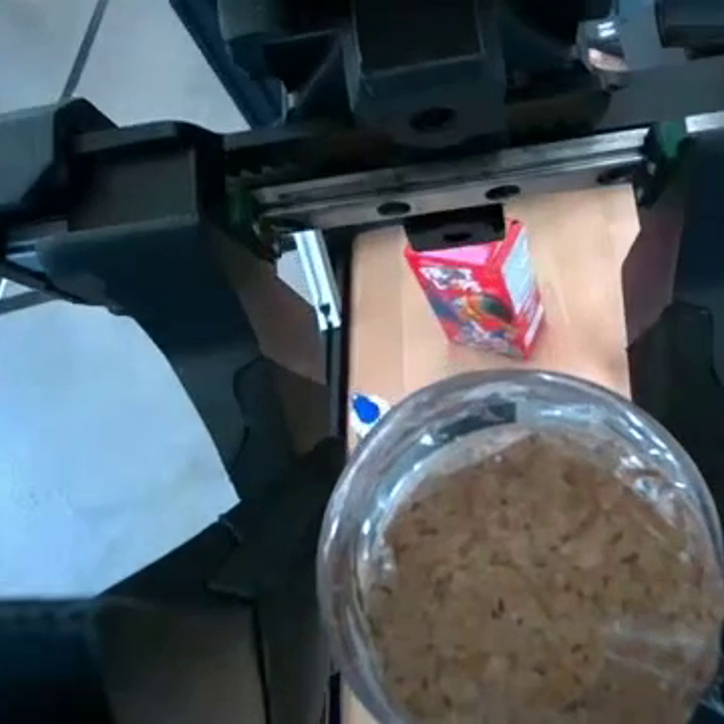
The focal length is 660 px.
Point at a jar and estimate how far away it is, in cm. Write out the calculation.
Position in the image: (521, 556)
Opposite edges: (320, 547), (722, 547)
Size in pixels = 722 − 320 = 402 px
Actual size ≈ 4.3 cm
Depth = focal length × actual size / size in pixels = 660 × 4.3 / 402 = 7.1 cm
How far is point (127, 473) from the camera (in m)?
1.668
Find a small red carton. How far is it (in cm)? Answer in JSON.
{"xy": [477, 280], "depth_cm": 44.8}
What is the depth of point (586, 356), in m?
0.500
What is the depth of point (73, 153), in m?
0.097
